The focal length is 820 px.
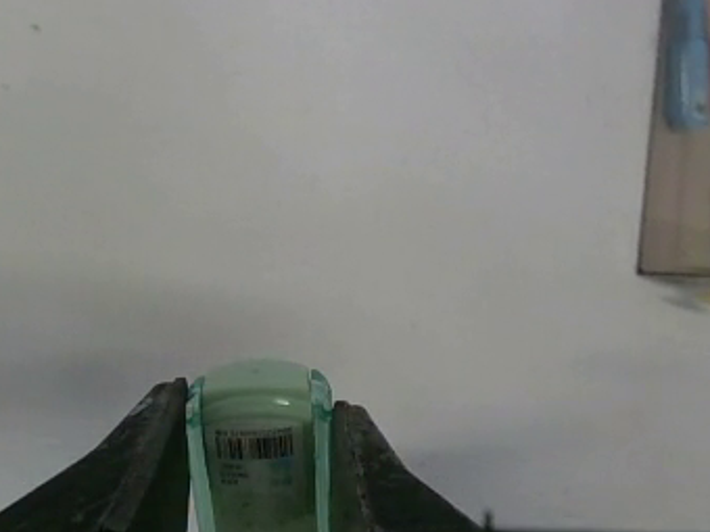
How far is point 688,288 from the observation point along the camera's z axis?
49.8 cm

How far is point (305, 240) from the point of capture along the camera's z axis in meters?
0.33

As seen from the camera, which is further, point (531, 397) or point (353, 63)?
point (531, 397)

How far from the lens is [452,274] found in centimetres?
38.4

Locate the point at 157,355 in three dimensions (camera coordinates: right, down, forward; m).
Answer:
(-0.072, 0.033, 0.295)

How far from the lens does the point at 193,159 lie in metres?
0.30

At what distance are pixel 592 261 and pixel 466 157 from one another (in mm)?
105

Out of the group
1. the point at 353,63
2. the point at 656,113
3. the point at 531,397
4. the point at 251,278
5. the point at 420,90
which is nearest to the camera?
the point at 251,278

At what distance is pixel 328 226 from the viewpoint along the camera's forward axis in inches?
13.44

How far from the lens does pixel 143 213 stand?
29.2 centimetres

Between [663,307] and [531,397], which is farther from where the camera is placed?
[663,307]

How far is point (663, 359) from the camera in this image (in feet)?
1.59

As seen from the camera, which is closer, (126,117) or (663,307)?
(126,117)

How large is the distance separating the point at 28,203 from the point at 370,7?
0.17 meters

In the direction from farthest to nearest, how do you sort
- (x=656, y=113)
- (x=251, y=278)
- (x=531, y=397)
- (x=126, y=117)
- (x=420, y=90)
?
(x=656, y=113), (x=531, y=397), (x=420, y=90), (x=251, y=278), (x=126, y=117)

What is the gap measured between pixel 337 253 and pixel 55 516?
0.26 meters

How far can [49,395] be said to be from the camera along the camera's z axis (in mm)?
271

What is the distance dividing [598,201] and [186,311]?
246 mm

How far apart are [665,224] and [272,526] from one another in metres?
0.40

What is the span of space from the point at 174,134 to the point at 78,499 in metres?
0.22

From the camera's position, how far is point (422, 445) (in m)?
0.37

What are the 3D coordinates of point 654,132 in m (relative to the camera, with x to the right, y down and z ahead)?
(0.166, -0.074, 0.475)

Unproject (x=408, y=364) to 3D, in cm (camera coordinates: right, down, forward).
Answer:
(2.4, 4.4, 36.8)
